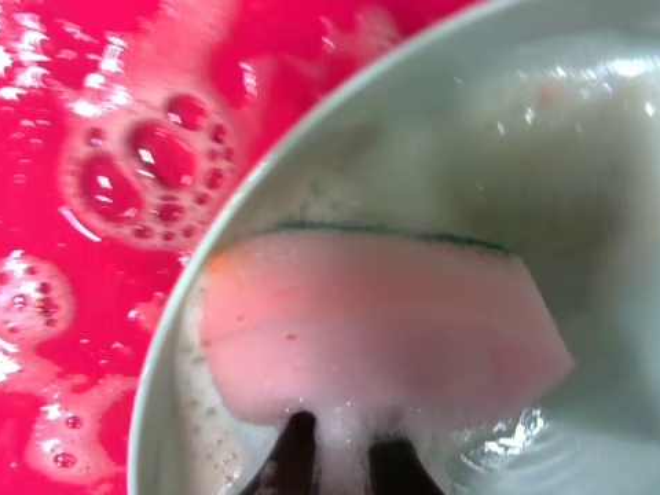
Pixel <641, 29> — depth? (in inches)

3.3 in

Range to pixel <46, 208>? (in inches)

3.1 in

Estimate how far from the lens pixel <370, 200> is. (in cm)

8.8 cm

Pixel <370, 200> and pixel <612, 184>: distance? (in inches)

2.1 in

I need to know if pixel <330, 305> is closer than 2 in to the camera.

no

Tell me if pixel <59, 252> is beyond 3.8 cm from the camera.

yes

